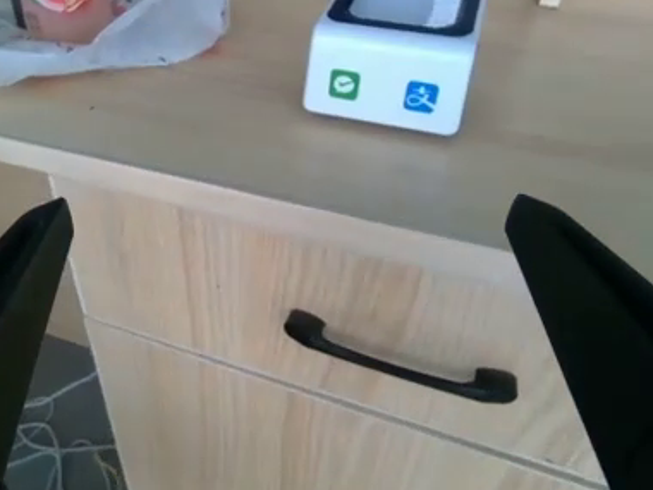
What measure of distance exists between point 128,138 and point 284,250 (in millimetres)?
116

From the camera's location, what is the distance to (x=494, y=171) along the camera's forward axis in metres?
0.333

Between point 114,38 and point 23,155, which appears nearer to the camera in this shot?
point 23,155

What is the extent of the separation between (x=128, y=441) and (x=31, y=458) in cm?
79.0

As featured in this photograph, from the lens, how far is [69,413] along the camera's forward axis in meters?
1.176

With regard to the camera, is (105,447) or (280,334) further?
(105,447)

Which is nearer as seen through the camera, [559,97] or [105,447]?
[559,97]

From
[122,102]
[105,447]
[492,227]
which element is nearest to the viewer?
[492,227]

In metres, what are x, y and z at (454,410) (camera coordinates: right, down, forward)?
(0.079, 0.105, 0.369)

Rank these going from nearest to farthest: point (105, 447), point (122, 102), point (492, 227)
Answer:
point (492, 227) < point (122, 102) < point (105, 447)

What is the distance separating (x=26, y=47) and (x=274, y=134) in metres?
0.186

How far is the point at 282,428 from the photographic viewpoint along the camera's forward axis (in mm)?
425

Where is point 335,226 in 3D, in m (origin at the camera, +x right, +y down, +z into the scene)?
(0.004, -0.009, 0.291)

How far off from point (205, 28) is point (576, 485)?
1.357ft

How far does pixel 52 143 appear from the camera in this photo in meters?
0.310

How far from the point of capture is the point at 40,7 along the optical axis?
379 mm

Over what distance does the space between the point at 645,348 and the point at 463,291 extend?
0.712 feet

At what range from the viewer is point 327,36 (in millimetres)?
332

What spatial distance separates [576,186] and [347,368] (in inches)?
6.75

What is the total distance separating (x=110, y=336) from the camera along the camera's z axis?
1.354 ft

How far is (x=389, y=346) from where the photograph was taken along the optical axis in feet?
1.134

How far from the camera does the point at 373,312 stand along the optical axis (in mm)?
330

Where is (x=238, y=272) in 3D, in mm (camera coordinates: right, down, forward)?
(-54, 17, 334)
